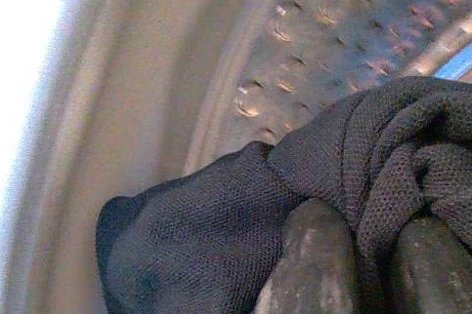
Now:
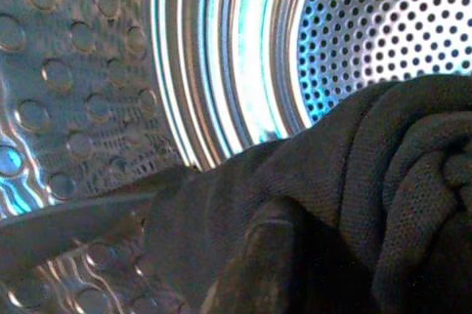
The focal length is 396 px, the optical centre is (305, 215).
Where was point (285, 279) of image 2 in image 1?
on the gripper
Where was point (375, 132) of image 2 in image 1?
moved
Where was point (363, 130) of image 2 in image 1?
moved
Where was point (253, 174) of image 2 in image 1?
on the gripper
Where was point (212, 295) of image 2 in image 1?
on the gripper
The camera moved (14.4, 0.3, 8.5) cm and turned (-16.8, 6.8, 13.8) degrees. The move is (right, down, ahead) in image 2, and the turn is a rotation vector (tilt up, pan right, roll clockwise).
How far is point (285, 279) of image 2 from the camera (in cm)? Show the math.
Same point in image 1: it moves with the camera, so can't triangulate
Depth by eye ≈ 6.5 cm
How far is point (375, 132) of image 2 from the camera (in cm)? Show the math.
Same point in image 1: it moved, so can't triangulate
Depth by eye ≈ 8.2 cm
